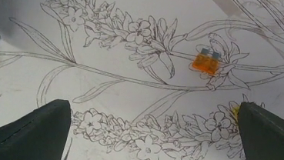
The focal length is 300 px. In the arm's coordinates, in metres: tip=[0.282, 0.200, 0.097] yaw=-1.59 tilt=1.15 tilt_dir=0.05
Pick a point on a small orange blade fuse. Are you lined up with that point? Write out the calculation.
Small orange blade fuse: at (204, 61)
Spot straight below the gripper: (169, 125)
Gap right in the image: about 0.029 m
Gap up in the image: about 0.049 m
Image right, in the arm's axes = (cos(yaw), sin(yaw)) = (cos(-1.59), sin(-1.59)) = (-0.019, -1.000)
Image up, in the arm's axes = (-sin(yaw), cos(yaw)) = (1.000, -0.019)
Move = gap right * image right + gap up * image up = 0.029 * (-0.019, -1.000) + 0.049 * (1.000, -0.019) = (0.048, -0.030) m
New position = tip + move = (0.282, 0.200) + (0.048, -0.030) = (0.330, 0.170) m
Distance to move = sqrt(0.048^2 + (-0.030)^2) = 0.057 m
Lined up (within 0.02 m)? 0.057 >= 0.02, so no
